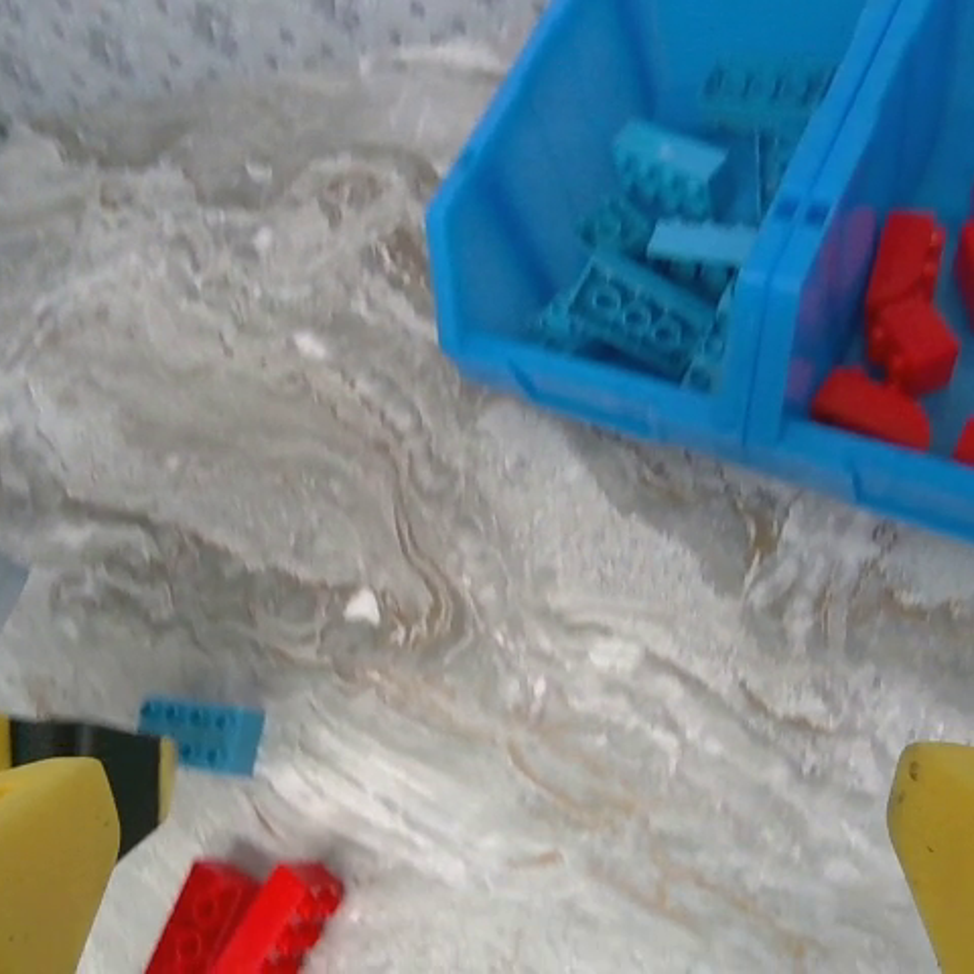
<question>If the arm must stay on the far side of the light blue plastic brick at x=218, y=739 from the light blue lego at x=674, y=173, which side of the light blue plastic brick at x=218, y=739 should it be on, left or right?</question>
<answer>left</answer>
<question>If you're looking at the light blue lego at x=674, y=173 in the image and want to look at the light blue plastic brick at x=218, y=739 next, which way do you shift your gaze, right or left?</question>
<answer>left</answer>
<question>Turn the image upside down: which of the light blue plastic brick at x=218, y=739 or the light blue lego at x=674, y=173 would now appear higher?</question>
<answer>the light blue plastic brick</answer>
